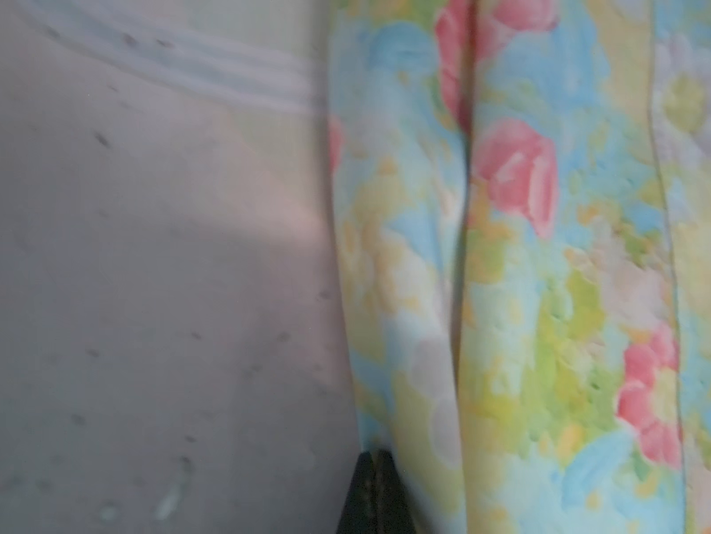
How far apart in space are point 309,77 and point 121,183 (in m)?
0.063

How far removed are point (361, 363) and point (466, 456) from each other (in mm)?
41

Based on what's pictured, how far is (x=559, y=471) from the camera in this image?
0.285ft

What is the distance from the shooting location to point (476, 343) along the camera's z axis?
0.292ft

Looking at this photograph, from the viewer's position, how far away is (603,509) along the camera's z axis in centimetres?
8.9

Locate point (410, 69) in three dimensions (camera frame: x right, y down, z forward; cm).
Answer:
(1.8, -5.8, 9.8)

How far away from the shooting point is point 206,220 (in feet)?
0.308

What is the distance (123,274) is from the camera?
0.089 m

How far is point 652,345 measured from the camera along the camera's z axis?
10.1 cm

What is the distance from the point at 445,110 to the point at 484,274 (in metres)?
0.051

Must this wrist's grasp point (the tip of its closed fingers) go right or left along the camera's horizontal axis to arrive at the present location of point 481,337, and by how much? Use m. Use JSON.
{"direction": "right", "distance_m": 0.034}

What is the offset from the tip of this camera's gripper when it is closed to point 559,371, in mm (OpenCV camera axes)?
(62, -25, 2)

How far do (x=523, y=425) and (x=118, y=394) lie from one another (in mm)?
117

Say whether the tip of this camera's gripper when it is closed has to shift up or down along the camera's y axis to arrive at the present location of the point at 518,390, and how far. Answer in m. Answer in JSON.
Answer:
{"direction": "up", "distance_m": 0.022}

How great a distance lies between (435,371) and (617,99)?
12.0 centimetres

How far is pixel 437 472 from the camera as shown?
0.078 meters

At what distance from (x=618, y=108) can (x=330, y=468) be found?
0.160 m

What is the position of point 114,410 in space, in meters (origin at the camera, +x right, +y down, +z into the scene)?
(-0.066, 0.037, 0.084)

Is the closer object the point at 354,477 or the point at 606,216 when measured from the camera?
the point at 354,477

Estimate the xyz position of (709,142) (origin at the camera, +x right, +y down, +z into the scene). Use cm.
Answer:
(15.0, -4.9, 12.0)

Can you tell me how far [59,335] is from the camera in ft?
0.276

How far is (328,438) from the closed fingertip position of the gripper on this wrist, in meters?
0.015

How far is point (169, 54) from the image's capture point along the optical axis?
0.097 meters
